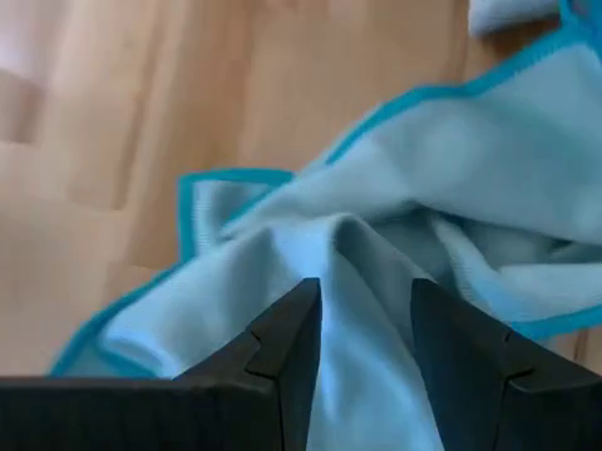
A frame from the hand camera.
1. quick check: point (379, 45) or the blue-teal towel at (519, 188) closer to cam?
The blue-teal towel at (519, 188)
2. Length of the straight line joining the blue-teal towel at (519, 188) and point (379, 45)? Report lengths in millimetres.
83 millimetres
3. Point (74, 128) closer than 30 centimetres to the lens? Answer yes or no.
Yes
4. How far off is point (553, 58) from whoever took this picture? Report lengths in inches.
5 inches
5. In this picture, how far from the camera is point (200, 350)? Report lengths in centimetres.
12 centimetres
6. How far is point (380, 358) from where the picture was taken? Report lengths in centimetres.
12 centimetres
